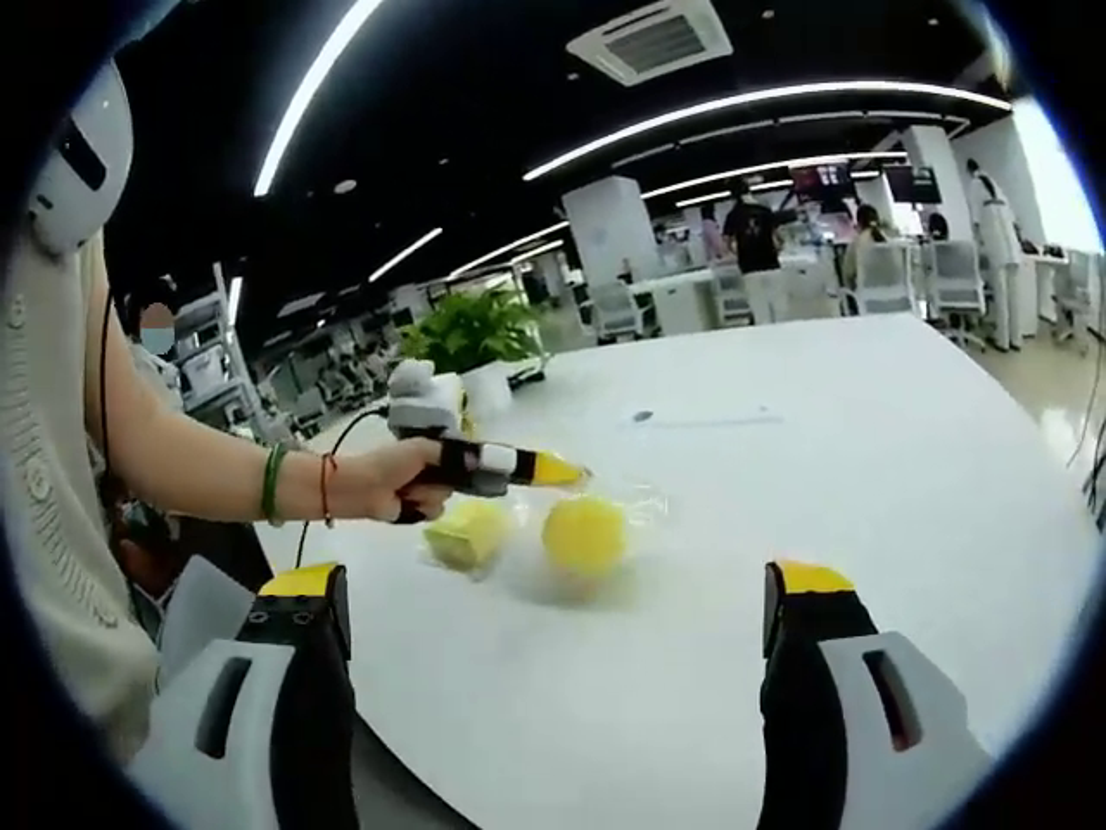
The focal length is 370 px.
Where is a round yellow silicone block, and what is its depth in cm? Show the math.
Position in the image: (584, 526)
Edges: (543, 537), (626, 537)
Span in pixels = 626 − 543 = 83 px
True span ≈ 7.3 cm
Distance = focal length × true span / span in pixels = 370 × 7.3 / 83 = 32.5 cm
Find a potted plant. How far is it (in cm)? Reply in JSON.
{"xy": [474, 332], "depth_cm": 83.0}
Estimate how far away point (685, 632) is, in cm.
23.1
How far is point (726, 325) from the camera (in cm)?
289.9
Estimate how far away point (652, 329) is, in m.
3.350
